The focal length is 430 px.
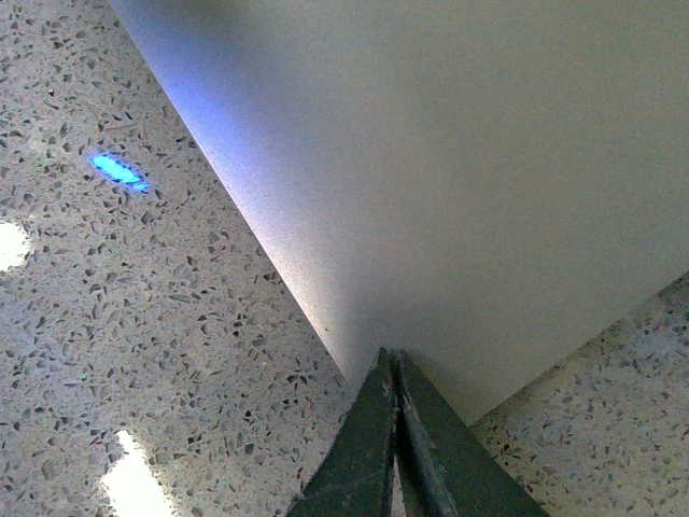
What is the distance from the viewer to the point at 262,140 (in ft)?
0.364

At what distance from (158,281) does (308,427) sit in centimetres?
5.6

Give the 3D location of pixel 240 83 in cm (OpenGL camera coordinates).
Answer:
(-2.8, 4.8, -11.2)

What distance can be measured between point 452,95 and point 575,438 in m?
0.100

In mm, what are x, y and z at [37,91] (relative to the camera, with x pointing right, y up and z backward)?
(-85, 48, -116)

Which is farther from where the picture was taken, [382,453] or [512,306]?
[512,306]

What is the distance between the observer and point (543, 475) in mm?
117

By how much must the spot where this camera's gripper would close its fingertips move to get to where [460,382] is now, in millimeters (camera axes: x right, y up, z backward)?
(21, -8, -8)

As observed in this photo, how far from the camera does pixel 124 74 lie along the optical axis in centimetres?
11.8

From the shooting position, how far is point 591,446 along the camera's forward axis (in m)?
0.119

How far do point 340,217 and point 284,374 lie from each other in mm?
44

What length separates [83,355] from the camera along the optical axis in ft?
0.365

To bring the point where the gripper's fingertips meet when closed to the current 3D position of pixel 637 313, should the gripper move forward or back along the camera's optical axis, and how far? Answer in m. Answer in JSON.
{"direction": "forward", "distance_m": 0.021}

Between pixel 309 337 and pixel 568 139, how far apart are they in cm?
8.6

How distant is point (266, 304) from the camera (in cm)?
11.5

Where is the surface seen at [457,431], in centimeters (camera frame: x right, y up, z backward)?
(1.9, -2.8, -7.2)

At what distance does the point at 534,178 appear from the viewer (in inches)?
4.36

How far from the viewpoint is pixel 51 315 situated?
0.366 ft

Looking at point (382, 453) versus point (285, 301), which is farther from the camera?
point (285, 301)

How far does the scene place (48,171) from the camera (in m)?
0.115

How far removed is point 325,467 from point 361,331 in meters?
0.047

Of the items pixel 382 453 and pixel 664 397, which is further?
pixel 664 397

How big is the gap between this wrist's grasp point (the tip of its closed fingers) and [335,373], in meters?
0.019

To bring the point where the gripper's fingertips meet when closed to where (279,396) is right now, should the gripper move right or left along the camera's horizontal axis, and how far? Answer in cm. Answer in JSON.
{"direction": "left", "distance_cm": 2.5}

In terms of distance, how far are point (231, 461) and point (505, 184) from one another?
10.1 centimetres
